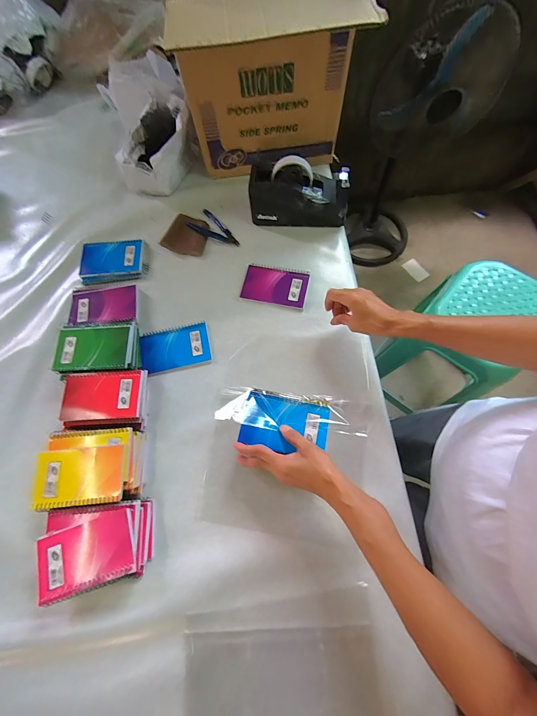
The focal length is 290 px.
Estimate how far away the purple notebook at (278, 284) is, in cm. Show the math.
Edge pixels: (243, 281), (306, 292)
Physical span across the view ≈ 12.9 cm
Span in pixels = √((306 − 243)² + (292 − 281)²) = 64 px
Distance from the camera = focal length × physical span ÷ span in pixels = 290 × 12.9 ÷ 64 = 58.5 cm
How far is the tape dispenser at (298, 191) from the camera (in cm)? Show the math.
Edge pixels: (248, 191), (348, 191)
Physical span across the view ≈ 20.5 cm
Span in pixels = 348 − 248 = 100 px
Distance from the camera = focal length × physical span ÷ span in pixels = 290 × 20.5 ÷ 100 = 59.5 cm
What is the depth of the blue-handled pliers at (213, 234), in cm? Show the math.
Edge pixels: (202, 210), (238, 246)
Physical span across the view ≈ 11.0 cm
Span in pixels = √((238 − 202)² + (246 − 210)²) = 51 px
Distance from the camera = focal length × physical span ÷ span in pixels = 290 × 11.0 ÷ 51 = 62.5 cm
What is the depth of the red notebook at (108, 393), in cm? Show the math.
Edge pixels: (62, 399), (143, 394)
Physical span across the view ≈ 13.7 cm
Span in pixels = √((143 − 62)² + (399 − 394)²) = 81 px
Distance from the camera = focal length × physical span ÷ span in pixels = 290 × 13.7 ÷ 81 = 49.0 cm
